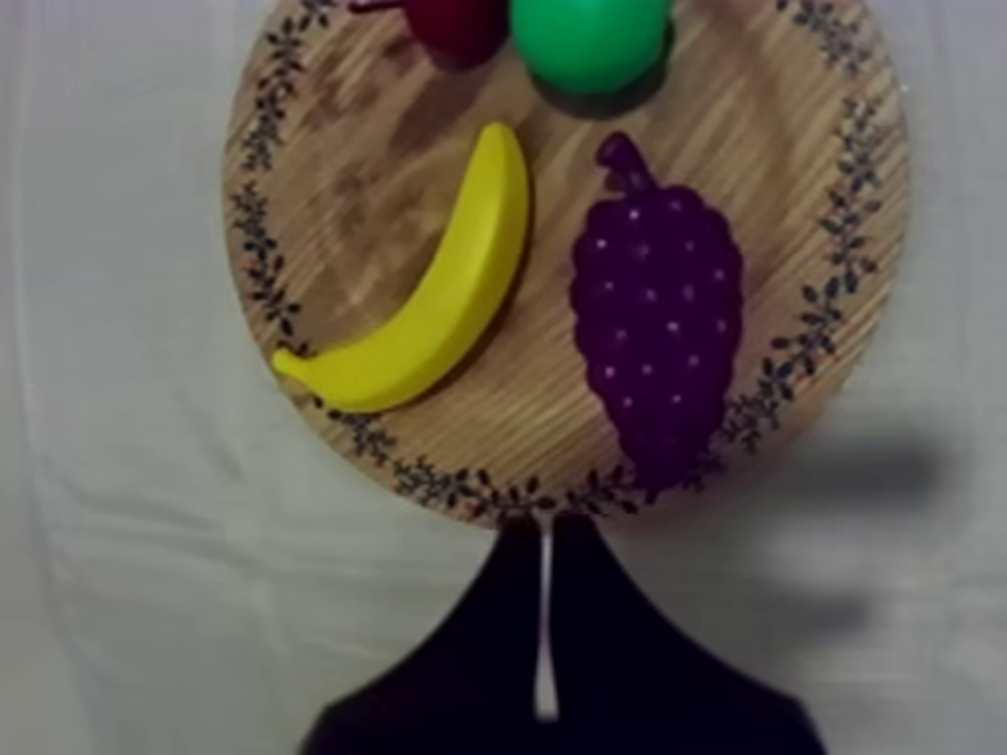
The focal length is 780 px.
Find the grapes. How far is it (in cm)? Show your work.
Position in the image: (658, 322)
Edge pixels: (575, 314), (742, 314)
Size in pixels = 742 - 575 = 167 px
Actual size ≈ 6.4 cm
Depth = focal length × actual size / size in pixels = 780 × 6.4 / 167 = 29.9 cm
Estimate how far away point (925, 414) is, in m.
0.305
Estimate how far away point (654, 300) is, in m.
0.281
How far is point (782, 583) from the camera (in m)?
0.334
